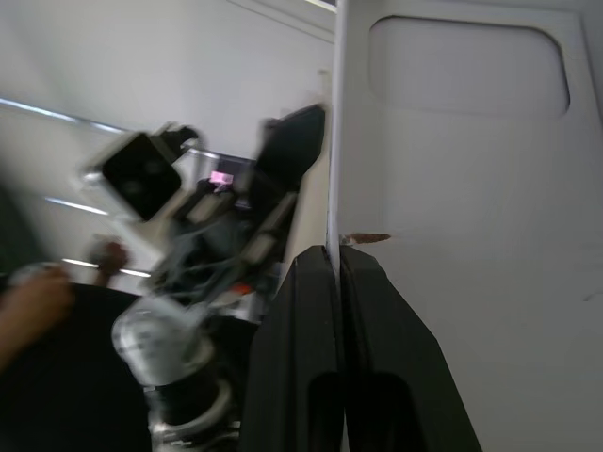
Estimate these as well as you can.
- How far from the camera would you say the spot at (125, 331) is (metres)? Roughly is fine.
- ~0.27 metres
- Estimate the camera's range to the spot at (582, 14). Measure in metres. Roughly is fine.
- ~0.16 metres
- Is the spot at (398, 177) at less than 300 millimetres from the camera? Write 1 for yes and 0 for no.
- 1
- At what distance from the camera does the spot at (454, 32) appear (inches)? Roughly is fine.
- ~6 inches
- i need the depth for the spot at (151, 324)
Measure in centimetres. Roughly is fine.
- ~27 centimetres
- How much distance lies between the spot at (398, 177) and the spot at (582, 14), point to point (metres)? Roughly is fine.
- ~0.12 metres
